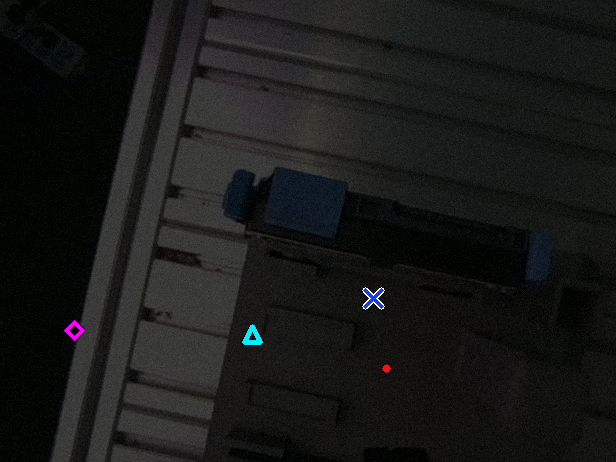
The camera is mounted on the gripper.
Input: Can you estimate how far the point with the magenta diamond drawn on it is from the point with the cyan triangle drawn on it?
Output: 0.998m.
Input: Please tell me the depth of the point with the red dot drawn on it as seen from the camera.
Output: 0.335m.
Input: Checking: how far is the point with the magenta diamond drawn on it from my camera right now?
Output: 1.217m.
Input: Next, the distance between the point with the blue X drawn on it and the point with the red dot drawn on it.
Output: 0.044m.
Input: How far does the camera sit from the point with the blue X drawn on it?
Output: 0.339m.
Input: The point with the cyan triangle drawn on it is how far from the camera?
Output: 0.344m.
